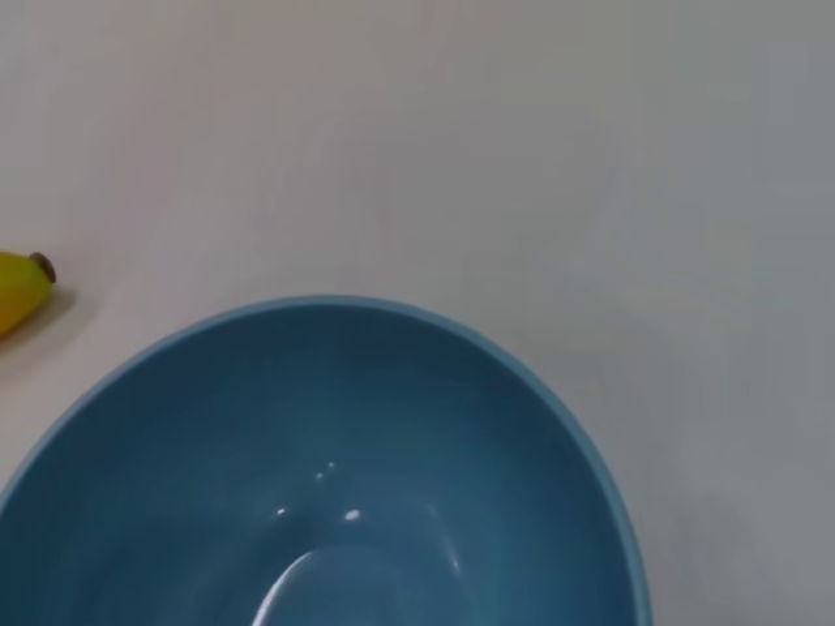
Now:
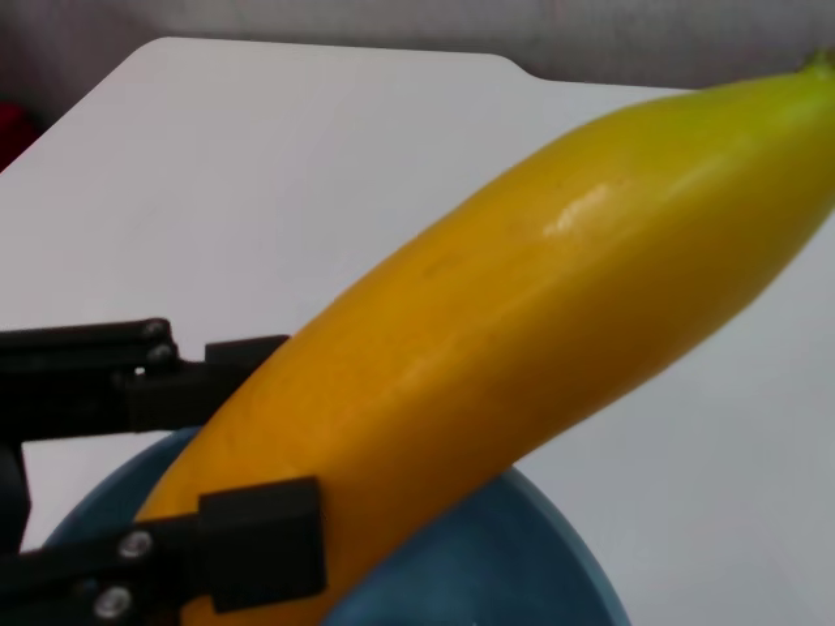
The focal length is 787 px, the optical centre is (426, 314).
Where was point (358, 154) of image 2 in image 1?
out of view
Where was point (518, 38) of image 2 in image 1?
out of view
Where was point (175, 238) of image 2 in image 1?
out of view
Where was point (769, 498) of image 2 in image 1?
[405, 217]
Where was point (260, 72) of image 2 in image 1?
out of view
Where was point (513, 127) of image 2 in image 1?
out of view
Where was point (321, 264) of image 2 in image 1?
out of view
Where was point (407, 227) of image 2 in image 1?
out of view
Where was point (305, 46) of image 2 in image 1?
out of view
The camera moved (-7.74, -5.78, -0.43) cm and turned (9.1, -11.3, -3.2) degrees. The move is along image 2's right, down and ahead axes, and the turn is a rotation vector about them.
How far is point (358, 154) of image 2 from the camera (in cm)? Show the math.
In image 1: out of view, so can't triangulate
Estimated depth ≈ 49.3 cm
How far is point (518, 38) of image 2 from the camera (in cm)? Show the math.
In image 1: out of view, so can't triangulate
Estimated depth ≈ 51.6 cm
